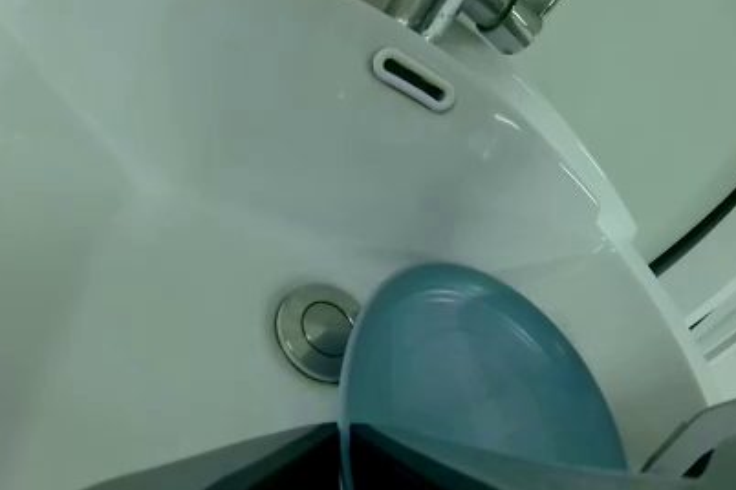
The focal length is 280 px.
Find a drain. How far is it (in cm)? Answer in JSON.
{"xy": [313, 319], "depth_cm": 15.4}
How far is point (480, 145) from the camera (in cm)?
15.5
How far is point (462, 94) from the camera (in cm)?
13.5
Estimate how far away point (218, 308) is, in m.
0.132
